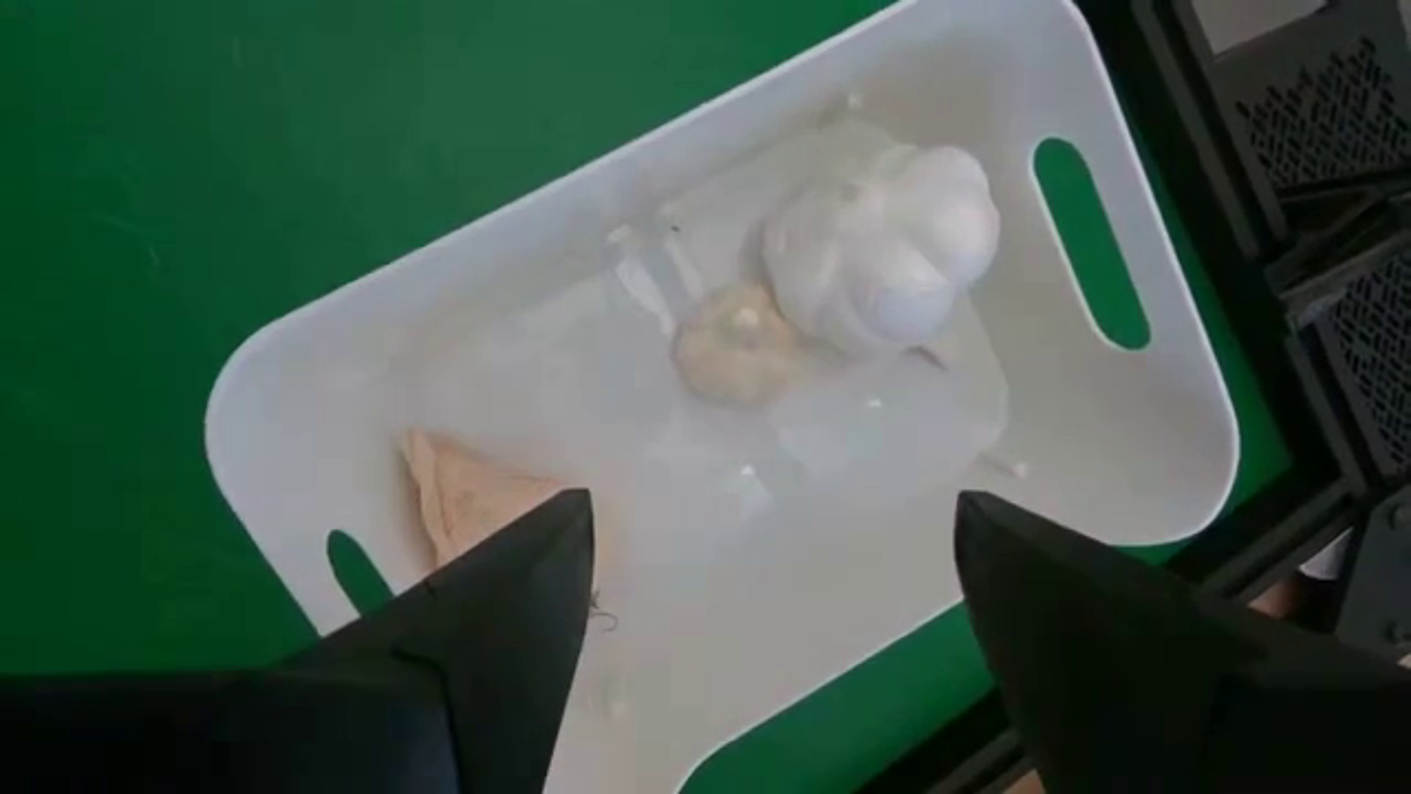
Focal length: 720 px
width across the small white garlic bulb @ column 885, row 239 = 2.4 inches
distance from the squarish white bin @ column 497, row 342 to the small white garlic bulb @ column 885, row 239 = 4.5 inches
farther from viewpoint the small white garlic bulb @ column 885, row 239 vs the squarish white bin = the squarish white bin
